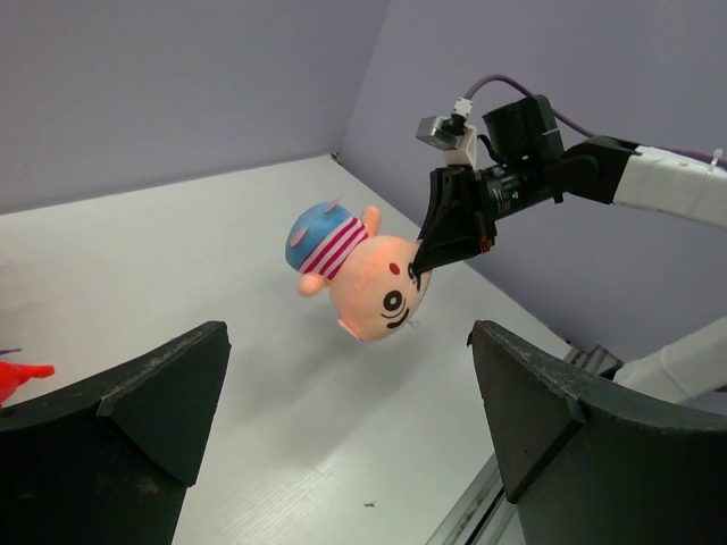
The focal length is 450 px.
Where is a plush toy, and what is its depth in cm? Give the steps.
Pixel: (339, 252)
Edges: (298, 218), (414, 311)
Apparent size = √((414 − 298)² + (311 − 218)²) = 149 px
True size ≈ 16.5 cm
Depth = focal length × true size ÷ apparent size = 450 × 16.5 ÷ 149 = 49.8 cm
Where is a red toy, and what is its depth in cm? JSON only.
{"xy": [14, 374], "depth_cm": 30.8}
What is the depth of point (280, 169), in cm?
95.9
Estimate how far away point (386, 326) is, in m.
0.476
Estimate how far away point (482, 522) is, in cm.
53.2
